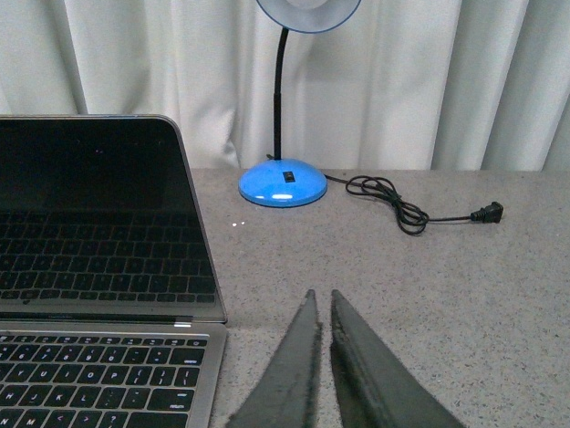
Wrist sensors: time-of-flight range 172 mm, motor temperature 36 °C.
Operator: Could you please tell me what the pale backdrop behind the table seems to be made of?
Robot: It seems to be made of fabric, hanging in folds like a curtain.
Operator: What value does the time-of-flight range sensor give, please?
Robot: It reads 172 mm.
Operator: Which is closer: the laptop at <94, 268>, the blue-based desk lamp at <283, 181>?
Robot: The laptop
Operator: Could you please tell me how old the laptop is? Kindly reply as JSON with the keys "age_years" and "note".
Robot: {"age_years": null, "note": "The laptop's age can't be told from the photo."}
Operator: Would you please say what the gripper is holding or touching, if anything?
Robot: The gripper doesn't appear to be holding anything.
